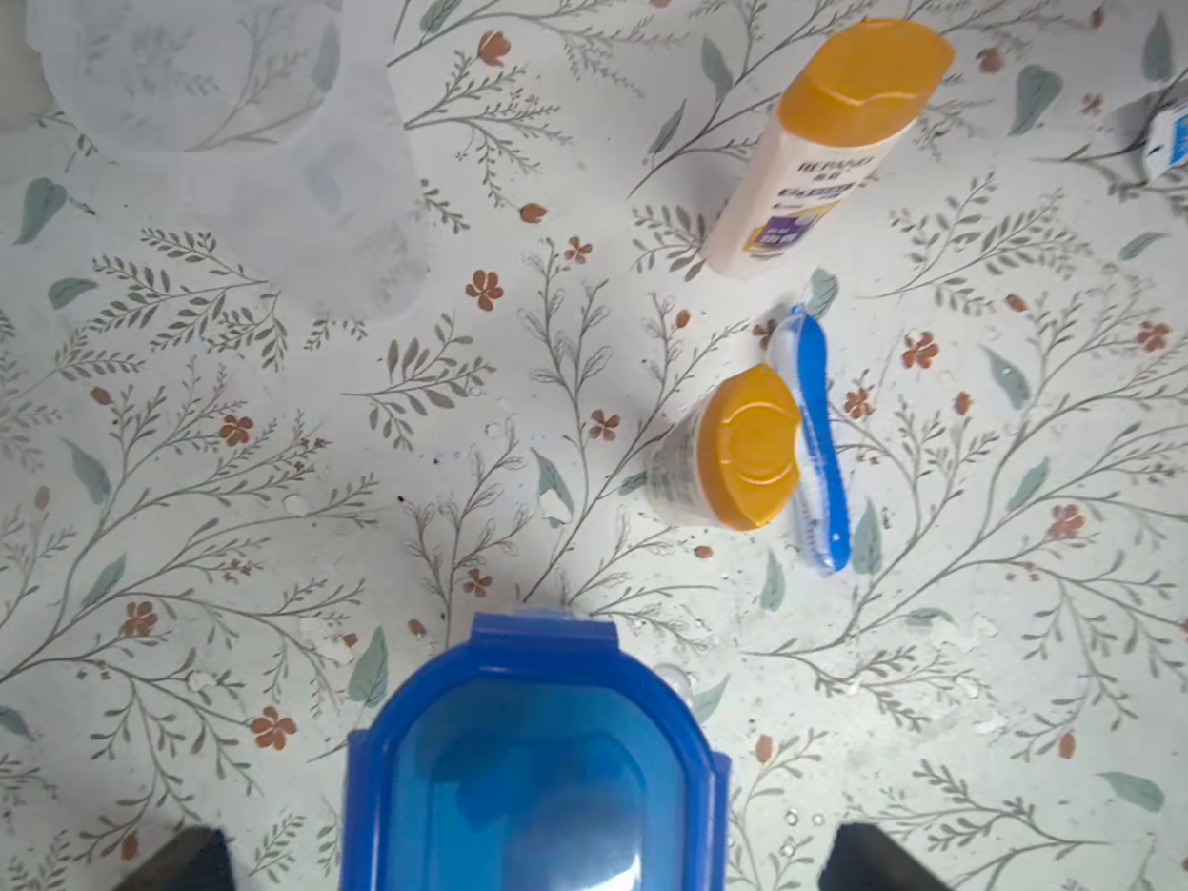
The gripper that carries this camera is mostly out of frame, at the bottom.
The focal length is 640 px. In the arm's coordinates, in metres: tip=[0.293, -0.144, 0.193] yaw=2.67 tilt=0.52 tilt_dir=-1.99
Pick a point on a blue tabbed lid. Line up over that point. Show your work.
Blue tabbed lid: at (537, 772)
Going straight down, the gripper lands at: (554, 759)
Error right in the image ~ -0.003 m
Error up in the image ~ -0.003 m
Image right, in the arm's axes = (cos(yaw), sin(yaw)) = (cos(2.67), sin(2.67)) = (-0.891, 0.454)
Image up, in the arm's axes = (-sin(yaw), cos(yaw)) = (-0.454, -0.891)
Move = error right * image right + error up * image up = -0.003 * (-0.891, 0.454) + (-0.003) * (-0.454, -0.891) = (0.004, 0.001) m
New position = tip + move = (0.293, -0.144) + (0.004, 0.001) = (0.297, -0.143) m
Length of the move = sqrt(0.004**2 + 0.001**2) = 0.004 m
Lined up to begin with (within 0.02 m)? 0.004 < 0.02, so yes
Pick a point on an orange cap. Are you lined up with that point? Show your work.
Orange cap: at (868, 81)
Going straight down, the gripper lands at: (554, 759)
Error right in the image ~ 0.089 m
Error up in the image ~ 0.163 m
Image right, in the arm's axes = (cos(yaw), sin(yaw)) = (cos(2.67), sin(2.67)) = (-0.891, 0.454)
Image up, in the arm's axes = (-sin(yaw), cos(yaw)) = (-0.454, -0.891)
Move = error right * image right + error up * image up = 0.089 * (-0.891, 0.454) + 0.163 * (-0.454, -0.891) = (-0.153, -0.105) m
New position = tip + move = (0.293, -0.144) + (-0.153, -0.105) = (0.140, -0.249) m
Length of the move = sqrt((-0.153)**2 + (-0.105)**2) = 0.186 m
Lined up (within 0.02 m)? 0.186 >= 0.02, so no
